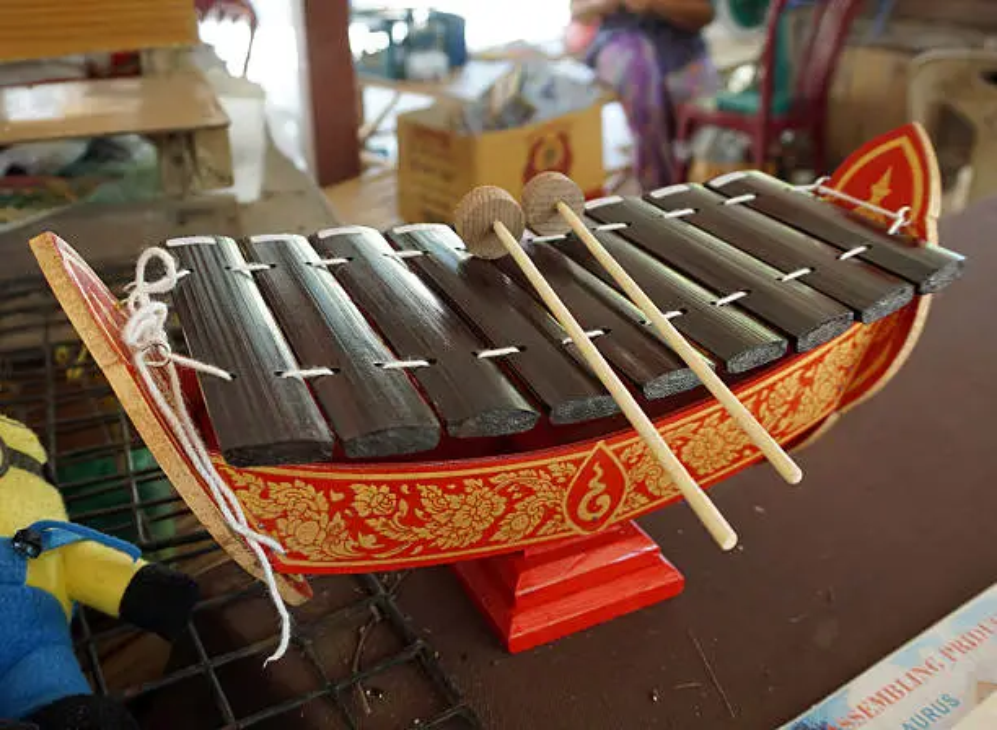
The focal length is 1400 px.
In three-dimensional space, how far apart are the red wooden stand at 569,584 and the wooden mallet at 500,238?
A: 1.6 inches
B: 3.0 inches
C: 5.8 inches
C
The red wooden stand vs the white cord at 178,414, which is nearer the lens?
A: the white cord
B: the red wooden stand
A
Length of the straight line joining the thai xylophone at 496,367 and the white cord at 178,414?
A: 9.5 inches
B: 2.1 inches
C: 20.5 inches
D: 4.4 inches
D
